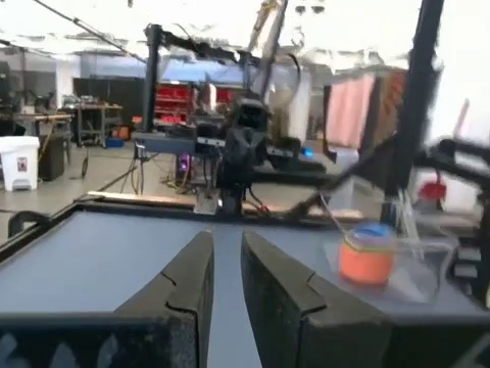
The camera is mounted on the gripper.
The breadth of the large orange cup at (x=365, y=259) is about 0.075 m.
